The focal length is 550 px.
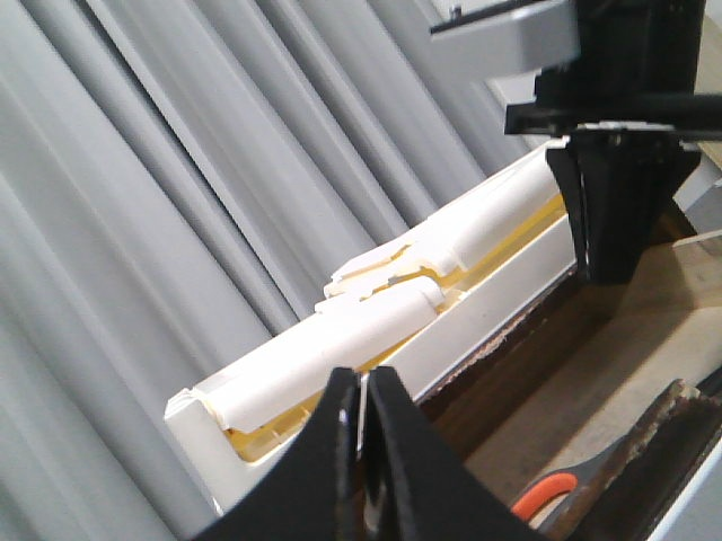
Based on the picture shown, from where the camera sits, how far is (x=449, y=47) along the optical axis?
21.5 centimetres

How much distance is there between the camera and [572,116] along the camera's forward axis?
0.835 feet

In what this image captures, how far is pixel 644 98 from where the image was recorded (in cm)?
22.6

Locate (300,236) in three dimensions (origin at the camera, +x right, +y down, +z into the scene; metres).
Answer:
(-0.094, -0.018, 0.853)

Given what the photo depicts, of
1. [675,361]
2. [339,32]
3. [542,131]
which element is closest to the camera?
[542,131]

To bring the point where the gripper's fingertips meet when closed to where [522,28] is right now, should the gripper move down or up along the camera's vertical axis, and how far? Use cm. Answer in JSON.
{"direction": "up", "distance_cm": 10.9}

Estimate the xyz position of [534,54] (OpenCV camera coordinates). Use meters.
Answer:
(0.061, -0.068, 0.198)

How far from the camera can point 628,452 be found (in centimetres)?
18.5

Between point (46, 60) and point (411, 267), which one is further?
point (46, 60)

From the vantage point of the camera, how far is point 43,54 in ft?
2.51

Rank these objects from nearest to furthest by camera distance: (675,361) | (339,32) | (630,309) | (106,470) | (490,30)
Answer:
1. (490,30)
2. (675,361)
3. (630,309)
4. (106,470)
5. (339,32)

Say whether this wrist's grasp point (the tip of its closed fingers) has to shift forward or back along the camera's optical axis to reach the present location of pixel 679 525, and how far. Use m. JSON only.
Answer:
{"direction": "forward", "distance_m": 0.062}

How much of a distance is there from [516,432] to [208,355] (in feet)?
1.66

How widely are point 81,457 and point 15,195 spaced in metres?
0.34

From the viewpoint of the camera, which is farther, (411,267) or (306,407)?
(411,267)

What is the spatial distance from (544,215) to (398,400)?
0.949 ft

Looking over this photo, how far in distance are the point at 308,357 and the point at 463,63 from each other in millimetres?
165

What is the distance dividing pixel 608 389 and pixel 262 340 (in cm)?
51.4

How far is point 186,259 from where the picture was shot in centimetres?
77.4

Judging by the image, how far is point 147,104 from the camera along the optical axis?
80.8 cm

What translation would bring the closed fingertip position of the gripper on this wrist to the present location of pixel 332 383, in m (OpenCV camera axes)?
(-0.005, -0.008, -0.015)

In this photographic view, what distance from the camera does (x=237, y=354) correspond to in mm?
773

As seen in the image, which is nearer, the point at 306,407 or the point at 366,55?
the point at 306,407

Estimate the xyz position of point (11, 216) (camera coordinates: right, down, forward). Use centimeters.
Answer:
(-45.3, -4.0, 72.7)

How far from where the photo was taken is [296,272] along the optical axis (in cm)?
83.0

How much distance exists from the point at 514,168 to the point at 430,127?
1.925 ft

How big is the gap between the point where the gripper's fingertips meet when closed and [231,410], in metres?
0.17
